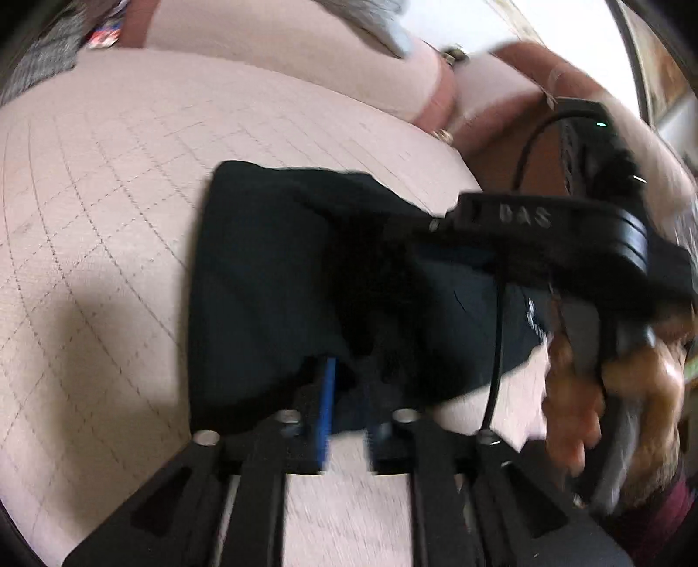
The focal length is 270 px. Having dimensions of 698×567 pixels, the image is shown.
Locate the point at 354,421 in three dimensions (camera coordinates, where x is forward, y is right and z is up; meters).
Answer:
(0.137, 0.004, -0.071)

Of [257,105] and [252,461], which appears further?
[257,105]

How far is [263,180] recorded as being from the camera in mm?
180

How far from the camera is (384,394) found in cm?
9.4

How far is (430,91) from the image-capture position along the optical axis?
471 millimetres

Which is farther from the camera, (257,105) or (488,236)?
(257,105)

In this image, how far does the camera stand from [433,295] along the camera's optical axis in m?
0.202

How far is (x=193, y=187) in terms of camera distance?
175 mm

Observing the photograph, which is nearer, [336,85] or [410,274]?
[410,274]

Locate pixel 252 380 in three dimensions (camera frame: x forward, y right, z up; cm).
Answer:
(12.3, -4.7, -4.3)

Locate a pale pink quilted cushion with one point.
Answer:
(109, 196)

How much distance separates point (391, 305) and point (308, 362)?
69mm

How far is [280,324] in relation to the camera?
0.143 meters

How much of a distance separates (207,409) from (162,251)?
0.105 meters

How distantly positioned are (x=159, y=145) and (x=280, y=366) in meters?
0.222

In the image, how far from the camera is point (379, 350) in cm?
16.1

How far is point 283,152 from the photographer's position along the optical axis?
247mm

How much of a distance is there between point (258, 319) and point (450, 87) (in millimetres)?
713
